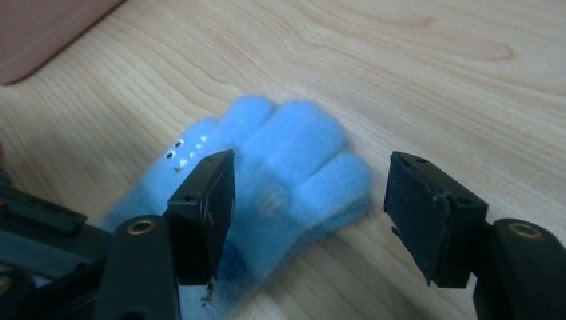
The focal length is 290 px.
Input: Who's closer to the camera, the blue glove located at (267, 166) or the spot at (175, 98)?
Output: That's the blue glove located at (267, 166).
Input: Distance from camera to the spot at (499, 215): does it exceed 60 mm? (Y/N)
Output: Y
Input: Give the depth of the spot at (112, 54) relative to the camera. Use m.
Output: The depth is 0.200 m.
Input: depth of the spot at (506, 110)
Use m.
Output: I'd say 0.123 m.
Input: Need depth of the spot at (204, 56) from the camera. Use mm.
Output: About 178 mm.
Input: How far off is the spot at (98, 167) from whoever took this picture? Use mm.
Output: Somewhere near 159 mm.
